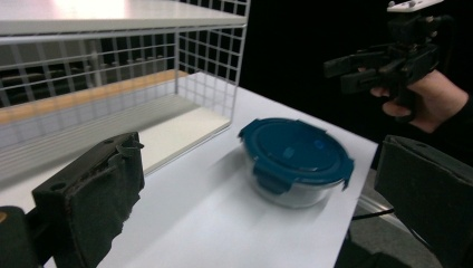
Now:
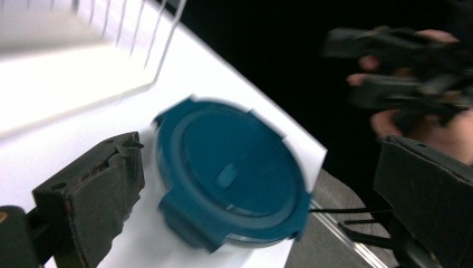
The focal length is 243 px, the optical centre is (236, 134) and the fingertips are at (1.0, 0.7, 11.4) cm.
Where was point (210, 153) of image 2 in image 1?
[276, 141]
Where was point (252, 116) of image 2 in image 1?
[299, 122]
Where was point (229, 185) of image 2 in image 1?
[291, 157]
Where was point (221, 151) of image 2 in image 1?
[282, 139]
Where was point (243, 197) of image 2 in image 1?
[302, 161]
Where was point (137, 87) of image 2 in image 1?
[221, 126]
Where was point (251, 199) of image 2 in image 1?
[308, 162]
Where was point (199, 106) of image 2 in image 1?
[263, 122]
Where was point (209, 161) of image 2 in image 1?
[276, 144]
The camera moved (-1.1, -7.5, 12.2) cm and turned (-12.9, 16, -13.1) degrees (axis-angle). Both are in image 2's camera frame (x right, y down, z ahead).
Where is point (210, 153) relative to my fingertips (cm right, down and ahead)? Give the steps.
Same point in image 1: (276, 141)
Lens distortion: small
Corrected for the turn = (276, 141) rotated by (12.9, -16, 13.1) degrees = (212, 87)
Parallax in y = 87 − 153 = -66 px
Pixels from centre = 87 − 134 = -47 px
Depth = (focal length × move down − pixels from centre × move ahead) / parallax = (243 × (-7.5) − (-47) × 12.2) / (-66) = (-1822.5 − (-573.4)) / (-66) = -1249.1 / (-66) = 18.9 cm
Right of the camera = (x − centre x) × depth / focal length = (210 − 236) × 18.9 / 243 = -2.0 cm
Down from the camera = (y − centre y) × depth / focal length = (153 − 134) × 18.9 / 243 = 1.5 cm
From the fingertips = (right, down, depth) − fingertips = (-2.0, 1.5, 18.9) − (1.0, 0.7, 11.4) = (-3.0, 0.8, 7.5) cm
Between the fingers? no
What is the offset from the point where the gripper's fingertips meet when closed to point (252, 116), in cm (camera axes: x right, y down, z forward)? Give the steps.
Same point in image 1: (299, 122)
Lens distortion: small
Corrected for the turn = (299, 122) rotated by (12.9, -16, 13.1) degrees = (238, 74)
Parallax in y = 74 − 116 = -42 px
Pixels from centre = 74 − 134 = -60 px
Depth = (focal length × move down − pixels from centre × move ahead) / parallax = (243 × (-7.5) − (-60) × 12.2) / (-42) = (-1822.5 − (-732)) / (-42) = -1090.5 / (-42) = 26.0 cm
Right of the camera = (x − centre x) × depth / focal length = (252 − 236) × 26.0 / 243 = 1.7 cm
Down from the camera = (y − centre y) × depth / focal length = (116 − 134) × 26.0 / 243 = -1.9 cm
From the fingertips = (right, down, depth) − fingertips = (1.7, -1.9, 26.0) − (1.0, 0.7, 11.4) = (0.7, -2.6, 14.6) cm
Between the fingers? no
